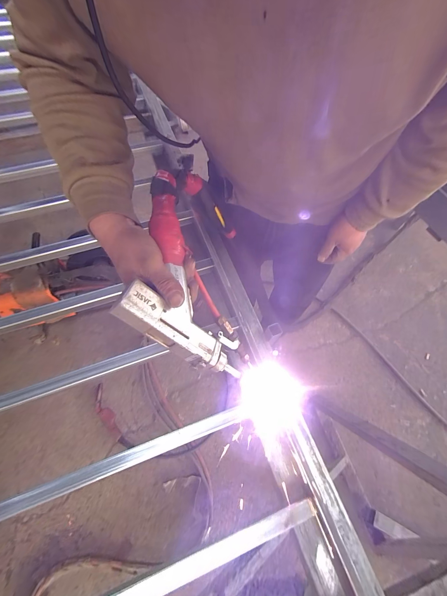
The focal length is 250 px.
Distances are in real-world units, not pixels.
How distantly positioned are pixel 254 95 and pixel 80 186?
0.726 ft

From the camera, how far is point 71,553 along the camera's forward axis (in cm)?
93.8

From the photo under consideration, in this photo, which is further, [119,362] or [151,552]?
[151,552]

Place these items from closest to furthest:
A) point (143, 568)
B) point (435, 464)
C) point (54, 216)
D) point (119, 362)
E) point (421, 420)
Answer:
point (119, 362)
point (435, 464)
point (143, 568)
point (421, 420)
point (54, 216)

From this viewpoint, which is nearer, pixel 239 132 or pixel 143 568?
pixel 239 132

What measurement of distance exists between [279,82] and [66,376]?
44.0 cm

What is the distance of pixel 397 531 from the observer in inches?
34.08

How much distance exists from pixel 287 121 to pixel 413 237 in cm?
176.3

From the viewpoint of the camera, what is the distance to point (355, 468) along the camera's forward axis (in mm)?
997

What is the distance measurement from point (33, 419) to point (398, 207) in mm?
1536

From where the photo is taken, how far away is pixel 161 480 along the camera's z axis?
1001mm

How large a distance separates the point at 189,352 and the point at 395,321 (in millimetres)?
1391

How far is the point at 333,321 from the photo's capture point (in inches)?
51.23

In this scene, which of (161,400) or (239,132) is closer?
(239,132)

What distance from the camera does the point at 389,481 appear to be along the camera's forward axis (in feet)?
3.325

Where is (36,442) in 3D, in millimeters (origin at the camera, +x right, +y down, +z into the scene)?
(-816, 633, 1086)

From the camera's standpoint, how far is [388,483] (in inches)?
39.70

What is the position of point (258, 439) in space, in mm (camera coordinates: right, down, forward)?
(153, 614, 1083)

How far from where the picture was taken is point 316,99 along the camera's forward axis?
0.216 m

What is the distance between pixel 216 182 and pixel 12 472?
4.583 feet

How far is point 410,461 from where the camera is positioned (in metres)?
0.603

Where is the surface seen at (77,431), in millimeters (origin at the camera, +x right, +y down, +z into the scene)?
(-651, 595, 1108)

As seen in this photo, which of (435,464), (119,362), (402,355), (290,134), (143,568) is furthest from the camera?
(402,355)
